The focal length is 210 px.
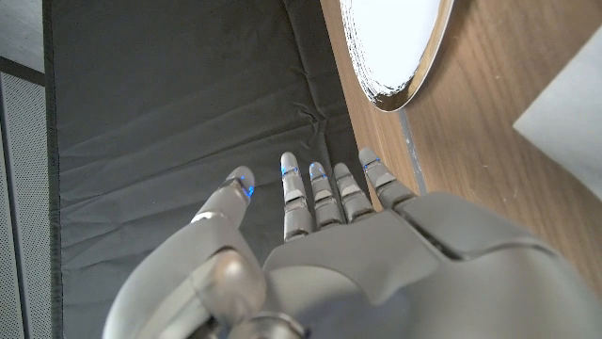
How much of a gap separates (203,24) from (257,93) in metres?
0.256

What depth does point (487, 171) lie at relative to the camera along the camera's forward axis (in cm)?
14.2

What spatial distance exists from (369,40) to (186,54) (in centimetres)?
53.4

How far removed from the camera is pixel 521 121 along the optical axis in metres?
0.099

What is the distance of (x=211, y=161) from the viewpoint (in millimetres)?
543

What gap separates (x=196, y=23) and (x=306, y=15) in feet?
1.033

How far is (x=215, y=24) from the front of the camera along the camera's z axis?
589 mm

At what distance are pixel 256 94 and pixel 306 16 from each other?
0.234 meters

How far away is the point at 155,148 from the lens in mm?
567

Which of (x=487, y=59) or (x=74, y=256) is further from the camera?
(x=74, y=256)

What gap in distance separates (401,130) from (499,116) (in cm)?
13.2

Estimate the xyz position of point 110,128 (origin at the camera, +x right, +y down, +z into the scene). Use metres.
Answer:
(-0.528, -0.122, 0.594)

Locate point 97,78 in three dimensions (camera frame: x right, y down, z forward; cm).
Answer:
(-59.1, -26.3, 62.2)

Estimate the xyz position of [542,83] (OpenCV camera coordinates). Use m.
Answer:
(0.116, -0.040, 0.099)

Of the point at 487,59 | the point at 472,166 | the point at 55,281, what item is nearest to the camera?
the point at 487,59

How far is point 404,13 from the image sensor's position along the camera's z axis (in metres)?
0.189

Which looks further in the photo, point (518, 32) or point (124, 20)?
point (124, 20)

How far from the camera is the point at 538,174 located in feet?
0.362

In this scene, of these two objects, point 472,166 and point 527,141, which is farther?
point 472,166

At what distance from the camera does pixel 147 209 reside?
21.64 inches

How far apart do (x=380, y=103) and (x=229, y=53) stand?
48.0cm

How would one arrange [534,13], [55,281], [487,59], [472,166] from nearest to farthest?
[534,13] → [487,59] → [472,166] → [55,281]

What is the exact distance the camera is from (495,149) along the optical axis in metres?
0.132
